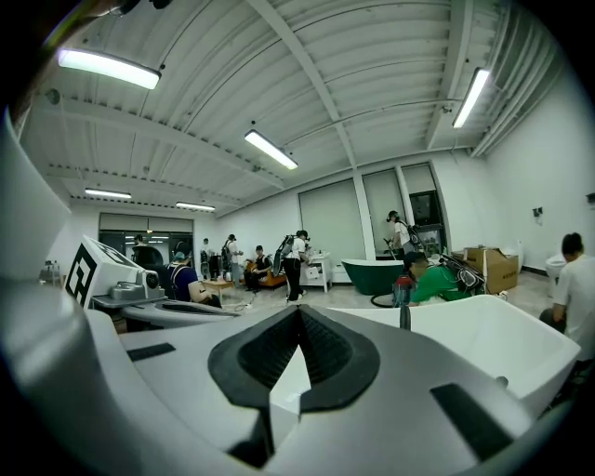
nearer the camera? point (200, 213) or point (364, 252) Answer: point (364, 252)
How much farther into the scene does point (319, 233) lie than the dark green tub at (381, 272)? Answer in feet. Answer: 4.7 feet
How far from the camera would you say point (336, 137) is? Answer in feet. Answer: 7.4 feet
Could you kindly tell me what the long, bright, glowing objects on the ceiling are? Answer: They are ceiling lights.
Need to know how much deeper point (384, 250) is than point (244, 124). Answer in feet. Answer: 4.2 feet
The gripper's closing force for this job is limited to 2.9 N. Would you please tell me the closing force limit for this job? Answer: The closing force limit is 2.9 N.
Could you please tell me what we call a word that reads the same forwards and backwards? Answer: A palindrome
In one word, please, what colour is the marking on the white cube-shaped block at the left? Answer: Black
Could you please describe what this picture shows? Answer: It is a fisheye view past a grey gripper into a bright white room where several people are busy among bathtubs, boxes and other items.
